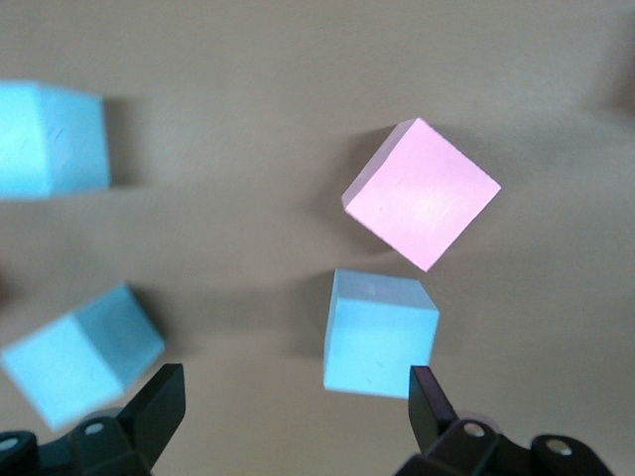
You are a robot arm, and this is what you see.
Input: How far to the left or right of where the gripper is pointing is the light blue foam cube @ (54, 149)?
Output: left 144 mm
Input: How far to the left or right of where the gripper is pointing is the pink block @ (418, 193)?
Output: right 63 mm
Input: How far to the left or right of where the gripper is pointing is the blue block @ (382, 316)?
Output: right 46 mm
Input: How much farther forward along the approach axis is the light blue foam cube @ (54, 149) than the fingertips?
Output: 66 mm
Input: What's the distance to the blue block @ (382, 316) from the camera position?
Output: 226 mm
